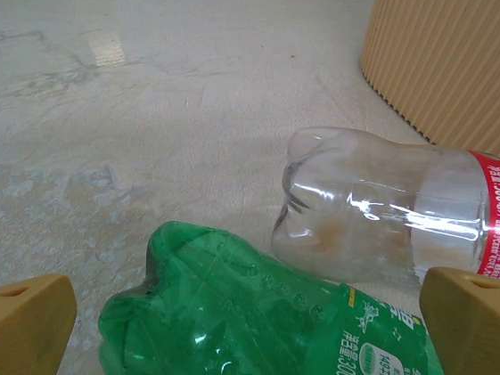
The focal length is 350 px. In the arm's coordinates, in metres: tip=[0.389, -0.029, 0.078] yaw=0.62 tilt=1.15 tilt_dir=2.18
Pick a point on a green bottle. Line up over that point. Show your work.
Green bottle: at (218, 308)
Going straight down, the gripper lands at: (243, 303)
Gap right in the picture ≈ -0.008 m
Gap up in the picture ≈ -0.002 m
Picture right, in the arm's axes = (cos(yaw), sin(yaw)) = (cos(0.62), sin(0.62)) = (0.814, 0.581)
Picture up, in the arm's axes = (-sin(yaw), cos(yaw)) = (-0.581, 0.814)
Move = gap right × picture right + gap up × picture up = -0.008 × (0.814, 0.581) + (-0.002) × (-0.581, 0.814) = (-0.005, -0.006) m
Goal = tip + move = (0.389, -0.029) + (-0.005, -0.006) = (0.384, -0.035) m
Length of the move = √((-0.005)² + (-0.006)²) = 0.008 m
Lined up to begin with (within 0.02 m)? 0.008 < 0.02, so yes
